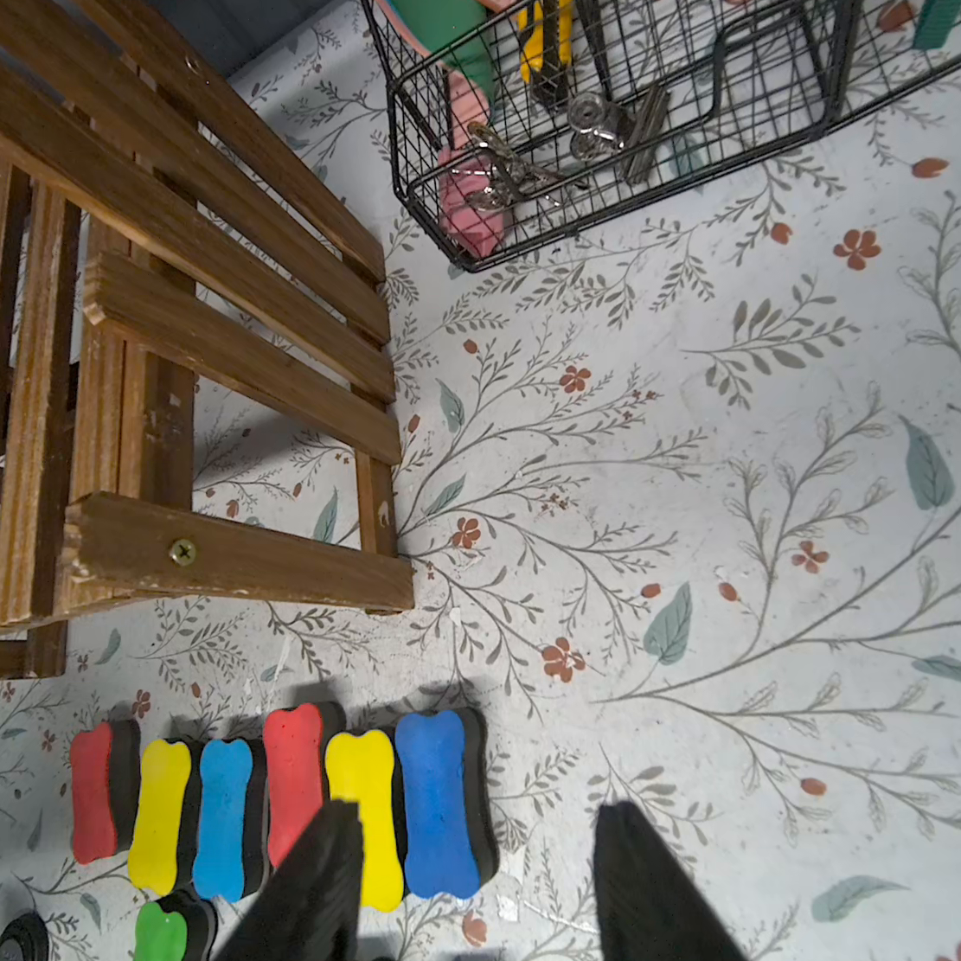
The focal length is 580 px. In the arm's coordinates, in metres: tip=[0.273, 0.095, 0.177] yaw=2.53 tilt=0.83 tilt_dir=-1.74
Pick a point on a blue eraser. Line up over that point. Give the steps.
Blue eraser: at (228, 871)
Where the gripper would land: (657, 736)
Offset right in the image ≈ -0.214 m
Offset up in the image ≈ -0.069 m
Image right, in the arm's axes = (cos(yaw), sin(yaw)) = (cos(2.53), sin(2.53)) = (-0.819, 0.574)
Image up, in the arm's axes = (-sin(yaw), cos(yaw)) = (-0.574, -0.819)
Move = offset right * image right + offset up * image up = -0.214 * (-0.819, 0.574) + (-0.069) * (-0.574, -0.819) = (0.215, -0.066) m
Goal = tip + move = (0.273, 0.095) + (0.215, -0.066) = (0.488, 0.029) m
Distance to move = sqrt(0.215^2 + (-0.066)^2) = 0.225 m
Lined up before the move (within 0.02 m)? 0.225 >= 0.02, so no
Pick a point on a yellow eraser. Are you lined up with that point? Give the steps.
Yellow eraser: at (355, 756)
Where the gripper would land: (657, 736)
Offset right in the image ≈ -0.138 m
Offset up in the image ≈ -0.014 m
Image right, in the arm's axes = (cos(yaw), sin(yaw)) = (cos(2.53), sin(2.53)) = (-0.819, 0.574)
Image up, in the arm's axes = (-sin(yaw), cos(yaw)) = (-0.574, -0.819)
Move = offset right * image right + offset up * image up = -0.138 * (-0.819, 0.574) + (-0.014) * (-0.574, -0.819) = (0.121, -0.068) m
Goal = tip + move = (0.273, 0.095) + (0.121, -0.068) = (0.394, 0.027) m
Distance to move = sqrt(0.121^2 + (-0.068)^2) = 0.139 m
Lined up (within 0.02 m)? 0.139 >= 0.02, so no
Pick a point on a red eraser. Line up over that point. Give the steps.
Red eraser: at (297, 731)
Where the gripper would land: (657, 736)
Offset right in the image ≈ -0.175 m
Offset up in the image ≈ -0.005 m
Image right, in the arm's axes = (cos(yaw), sin(yaw)) = (cos(2.53), sin(2.53)) = (-0.819, 0.574)
Image up, in the arm's axes = (-sin(yaw), cos(yaw)) = (-0.574, -0.819)
Move = offset right * image right + offset up * image up = -0.175 * (-0.819, 0.574) + (-0.005) * (-0.574, -0.819) = (0.146, -0.096) m
Goal = tip + move = (0.273, 0.095) + (0.146, -0.096) = (0.419, -0.001) m
Distance to move = sqrt(0.146^2 + (-0.096)^2) = 0.175 m
Lined up before the move (within 0.02 m)? 0.175 >= 0.02, so no
